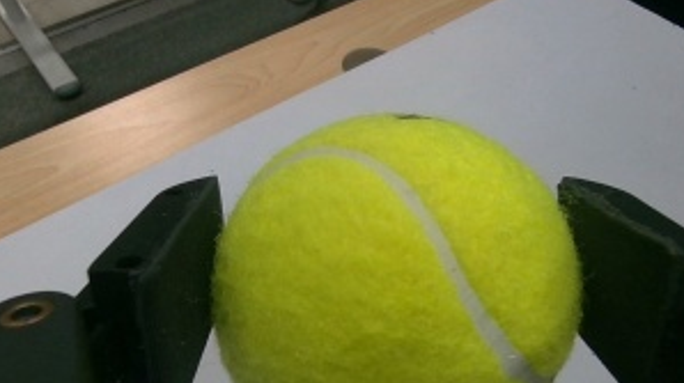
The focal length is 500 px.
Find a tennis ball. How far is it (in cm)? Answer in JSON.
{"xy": [398, 271], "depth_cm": 7.7}
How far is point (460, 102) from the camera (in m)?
0.377
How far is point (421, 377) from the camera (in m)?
0.078
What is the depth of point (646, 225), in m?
0.086
